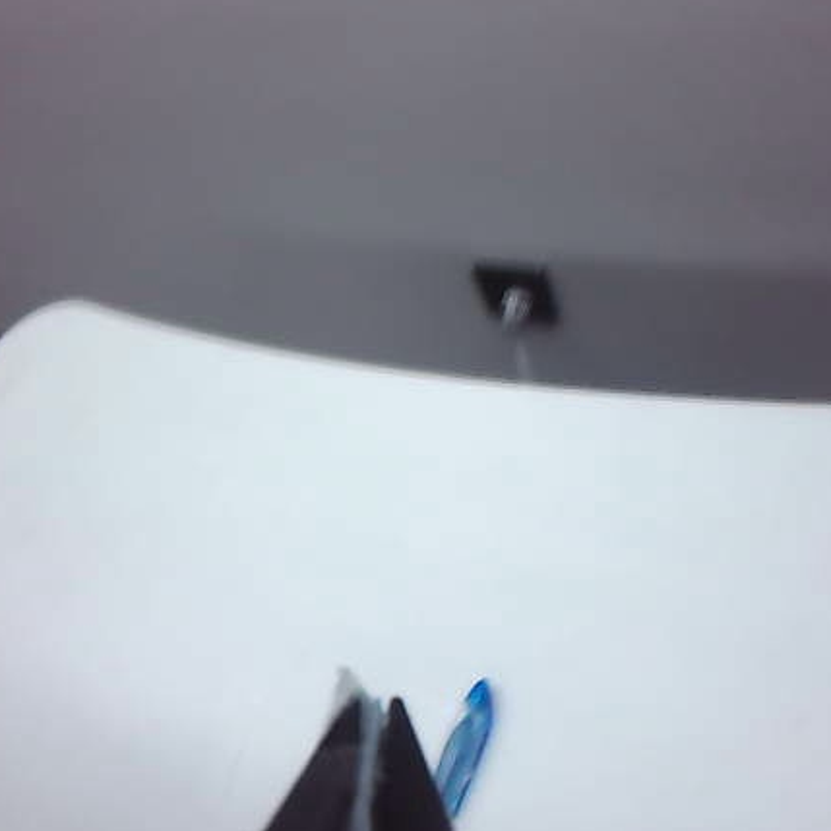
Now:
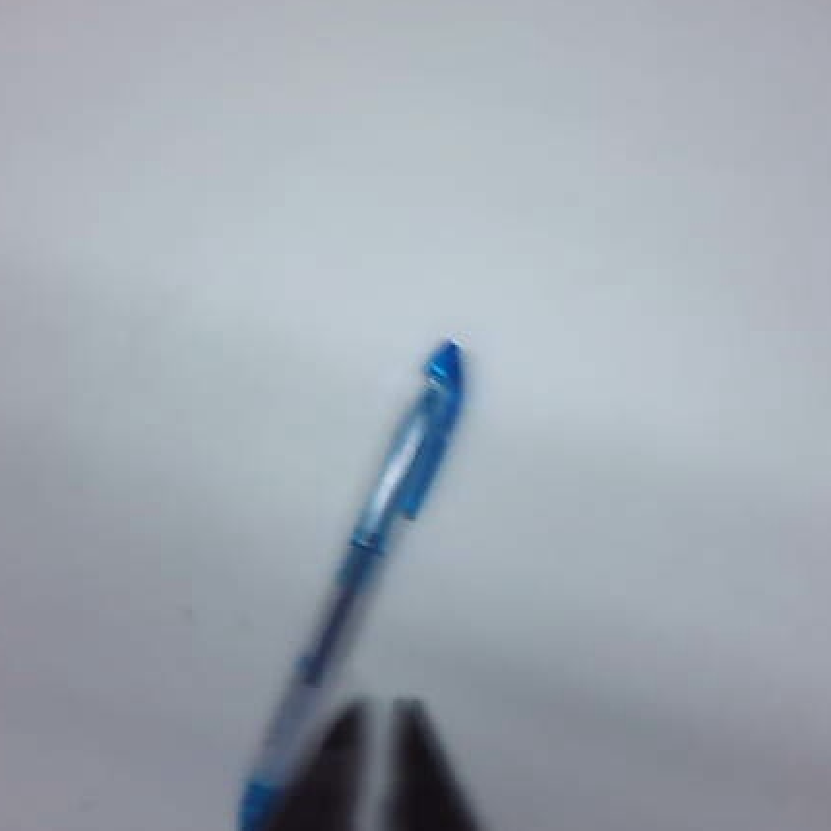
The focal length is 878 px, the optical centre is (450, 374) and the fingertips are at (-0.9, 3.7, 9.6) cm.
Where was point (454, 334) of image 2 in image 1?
[485, 675]
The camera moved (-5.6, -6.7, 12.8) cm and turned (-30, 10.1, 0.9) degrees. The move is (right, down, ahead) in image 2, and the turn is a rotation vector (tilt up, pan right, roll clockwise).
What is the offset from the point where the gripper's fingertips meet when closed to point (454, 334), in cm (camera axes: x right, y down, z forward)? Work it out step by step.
Same point in image 1: (485, 675)
Lens distortion: small
With the camera's turn undone = (485, 675) rotated by (30, -10.1, -0.9) degrees = (328, 202)
Disparity in y = 202 - 334 = -132 px
Pixels from centre = 202 - 374 = -172 px
Depth = (focal length * move down - pixels from centre * move ahead) / disparity = (878 * (-6.7) - (-172) * 12.8) / (-132) = (-5882.6 - (-2201.6)) / (-132) = -3681 / (-132) = 27.9 cm
Right of the camera = (x - centre x) * depth / focal length = (454 - 450) * 27.9 / 878 = 0.1 cm
Down from the camera = (y - centre y) * depth / focal length = (334 - 374) * 27.9 / 878 = -1.3 cm
From the fingertips = (right, down, depth) - fingertips = (0.1, -1.3, 27.9) - (-0.9, 3.7, 9.6) = (1.0, -5.0, 18.3) cm
Is that point where the fingertips would close? no
